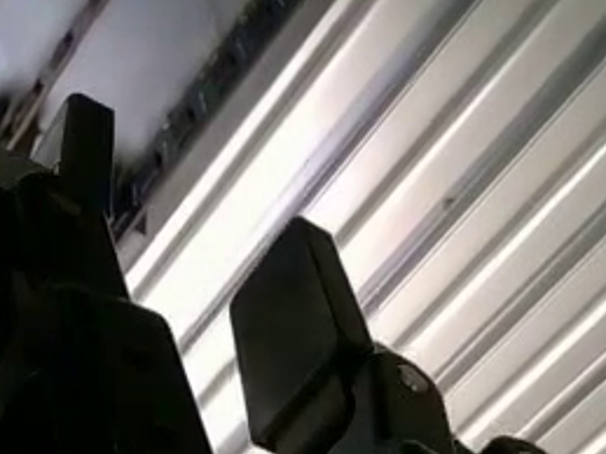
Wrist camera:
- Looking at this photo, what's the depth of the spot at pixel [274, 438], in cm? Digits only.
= 13.2
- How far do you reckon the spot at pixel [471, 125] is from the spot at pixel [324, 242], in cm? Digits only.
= 12.4
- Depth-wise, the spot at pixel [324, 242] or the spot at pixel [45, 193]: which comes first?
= spot at pixel [45, 193]
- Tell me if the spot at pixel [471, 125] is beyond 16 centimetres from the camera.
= Yes.
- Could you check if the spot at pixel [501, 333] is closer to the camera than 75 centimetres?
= Yes.
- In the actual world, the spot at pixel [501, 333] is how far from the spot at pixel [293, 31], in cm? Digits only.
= 12.1
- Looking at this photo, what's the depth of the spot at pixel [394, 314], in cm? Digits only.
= 29.3
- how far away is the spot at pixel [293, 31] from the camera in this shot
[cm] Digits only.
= 24.0
